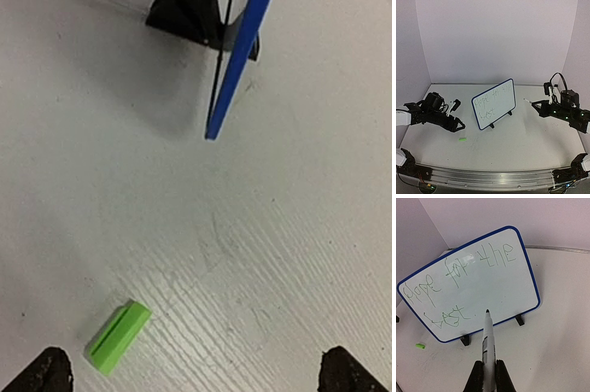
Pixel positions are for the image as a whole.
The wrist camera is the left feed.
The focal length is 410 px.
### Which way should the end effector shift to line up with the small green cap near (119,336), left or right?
Left

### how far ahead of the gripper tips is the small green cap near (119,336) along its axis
Roughly 7.3 cm

